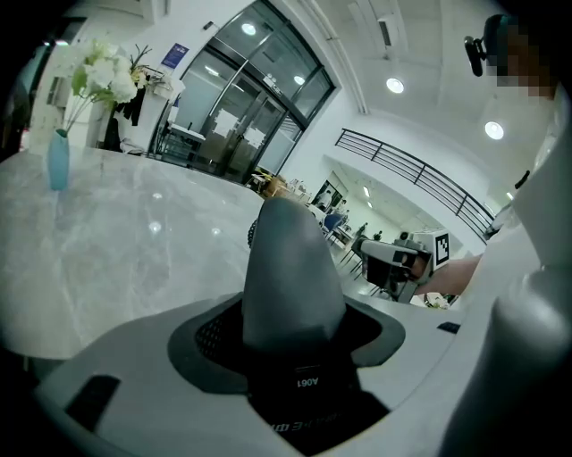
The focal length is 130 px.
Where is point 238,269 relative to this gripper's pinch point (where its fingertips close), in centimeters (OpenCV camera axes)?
(-10.5, 3.1, 15.0)

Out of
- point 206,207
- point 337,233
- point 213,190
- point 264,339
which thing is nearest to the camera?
point 264,339

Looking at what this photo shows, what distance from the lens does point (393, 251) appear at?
18.1 cm

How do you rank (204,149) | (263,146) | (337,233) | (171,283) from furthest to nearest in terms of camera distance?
(337,233) → (263,146) → (204,149) → (171,283)

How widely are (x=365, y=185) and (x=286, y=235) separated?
5275 millimetres

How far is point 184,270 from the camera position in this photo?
18.8 cm

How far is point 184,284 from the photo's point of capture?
0.554 ft

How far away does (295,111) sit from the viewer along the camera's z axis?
2988mm

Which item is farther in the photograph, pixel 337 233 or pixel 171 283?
pixel 337 233

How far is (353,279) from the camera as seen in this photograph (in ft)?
8.614

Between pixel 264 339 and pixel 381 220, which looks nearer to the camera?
pixel 264 339

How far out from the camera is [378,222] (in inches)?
180.49

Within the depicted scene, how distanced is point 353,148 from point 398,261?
493.3 centimetres

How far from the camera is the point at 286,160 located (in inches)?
152.91

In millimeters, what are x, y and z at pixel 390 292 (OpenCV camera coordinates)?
(208, 130, 216)

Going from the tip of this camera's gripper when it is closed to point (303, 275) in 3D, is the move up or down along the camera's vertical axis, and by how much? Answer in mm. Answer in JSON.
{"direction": "up", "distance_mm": 20}

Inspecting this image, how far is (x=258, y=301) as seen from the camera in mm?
83

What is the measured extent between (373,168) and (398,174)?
0.765m

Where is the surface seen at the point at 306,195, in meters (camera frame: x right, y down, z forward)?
(0.629, -1.025, 4.137)

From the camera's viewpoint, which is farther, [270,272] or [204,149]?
[204,149]

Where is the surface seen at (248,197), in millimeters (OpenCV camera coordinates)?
(-192, -156, 677)

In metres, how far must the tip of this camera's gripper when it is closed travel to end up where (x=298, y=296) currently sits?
0.028

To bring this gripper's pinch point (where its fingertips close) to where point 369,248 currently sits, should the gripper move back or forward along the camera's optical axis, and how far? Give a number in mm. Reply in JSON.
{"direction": "forward", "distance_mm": 87}

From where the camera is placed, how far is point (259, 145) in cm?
315.2

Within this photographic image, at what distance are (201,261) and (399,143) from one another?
5.204m

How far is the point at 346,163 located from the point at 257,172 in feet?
9.209

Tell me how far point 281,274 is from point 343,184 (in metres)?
5.672
